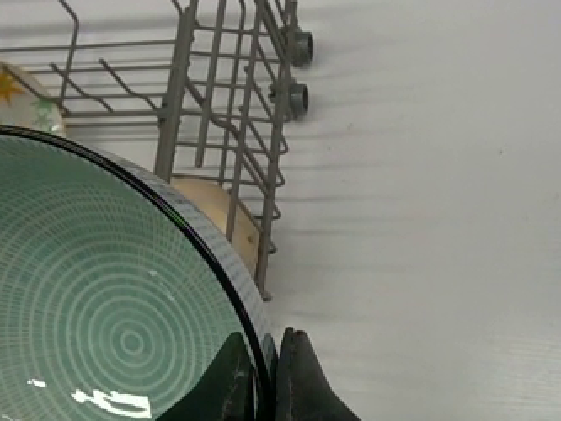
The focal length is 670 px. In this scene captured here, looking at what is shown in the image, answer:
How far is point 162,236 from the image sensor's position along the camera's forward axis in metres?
0.163

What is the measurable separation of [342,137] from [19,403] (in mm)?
440

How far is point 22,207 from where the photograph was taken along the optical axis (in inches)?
6.41

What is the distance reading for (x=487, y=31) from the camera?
1.924 ft

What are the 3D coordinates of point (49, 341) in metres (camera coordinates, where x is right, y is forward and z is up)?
(-0.063, 0.180, -0.036)

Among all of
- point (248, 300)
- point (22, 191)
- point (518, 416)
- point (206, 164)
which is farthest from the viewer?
point (206, 164)

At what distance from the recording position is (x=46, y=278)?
0.580ft

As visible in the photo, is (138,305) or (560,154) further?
(560,154)

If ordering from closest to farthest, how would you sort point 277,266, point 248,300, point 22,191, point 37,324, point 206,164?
point 248,300, point 22,191, point 37,324, point 277,266, point 206,164

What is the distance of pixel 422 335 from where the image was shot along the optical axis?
511 millimetres

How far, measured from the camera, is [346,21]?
62.2 centimetres

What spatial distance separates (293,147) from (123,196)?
44.0cm

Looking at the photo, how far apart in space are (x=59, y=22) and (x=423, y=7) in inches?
14.07

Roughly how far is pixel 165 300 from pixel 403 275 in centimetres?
38.1

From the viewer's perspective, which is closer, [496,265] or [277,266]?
[496,265]

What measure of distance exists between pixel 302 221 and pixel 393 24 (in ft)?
0.656

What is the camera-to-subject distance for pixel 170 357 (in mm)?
175

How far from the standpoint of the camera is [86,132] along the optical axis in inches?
25.08

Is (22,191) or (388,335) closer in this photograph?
(22,191)

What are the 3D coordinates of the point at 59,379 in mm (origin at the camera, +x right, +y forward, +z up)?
(-61, 181, -46)

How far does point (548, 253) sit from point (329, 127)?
211 mm

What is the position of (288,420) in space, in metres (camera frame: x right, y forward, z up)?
(0.001, 0.089, -0.029)

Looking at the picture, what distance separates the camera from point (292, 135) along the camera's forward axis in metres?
0.595
